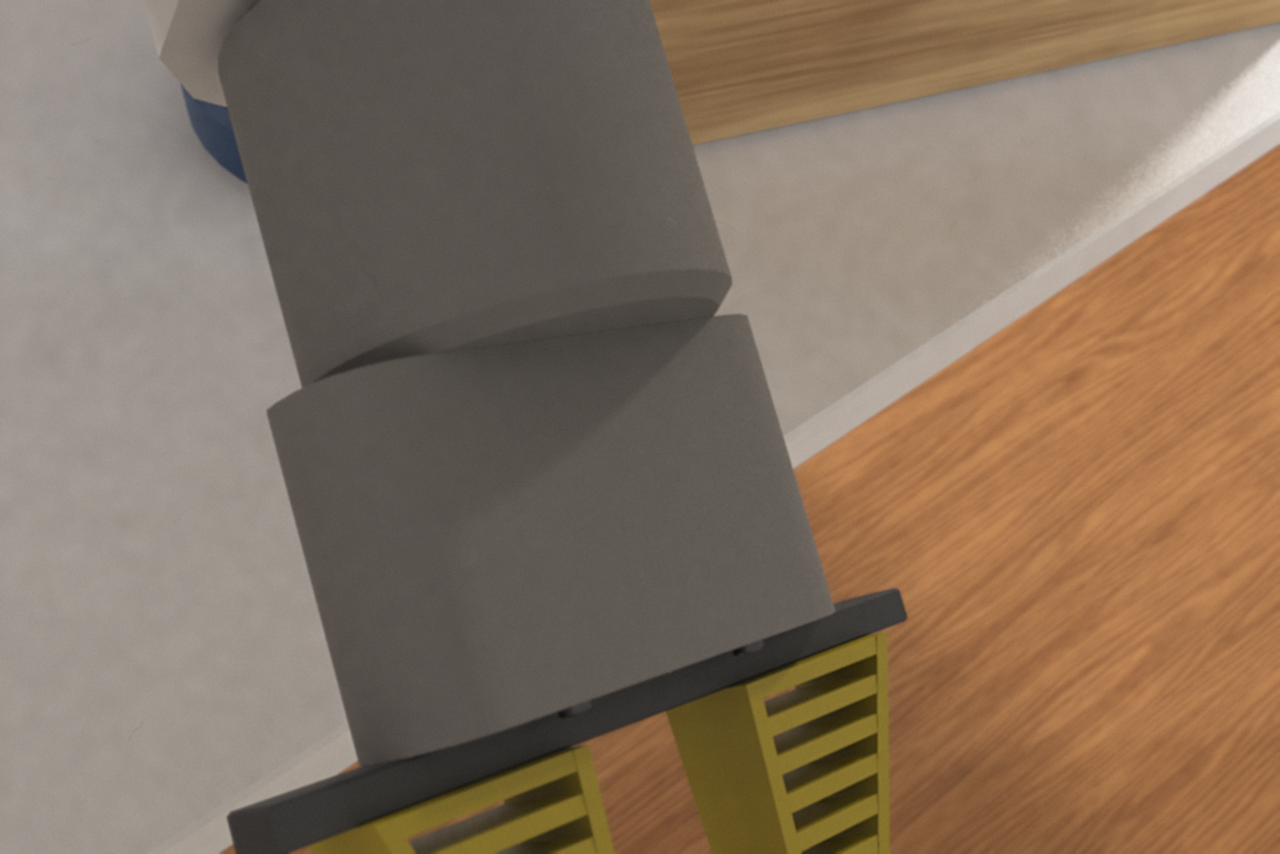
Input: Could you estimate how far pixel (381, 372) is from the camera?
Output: Roughly 19.1 cm.
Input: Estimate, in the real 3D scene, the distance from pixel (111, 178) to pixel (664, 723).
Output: Around 77.2 cm, point to point.
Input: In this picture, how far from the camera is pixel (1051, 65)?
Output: Estimated at 64.8 cm.
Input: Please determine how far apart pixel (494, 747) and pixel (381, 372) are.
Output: My estimate is 5.1 cm.
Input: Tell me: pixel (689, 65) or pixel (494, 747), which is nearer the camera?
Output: Pretty sure it's pixel (494, 747).
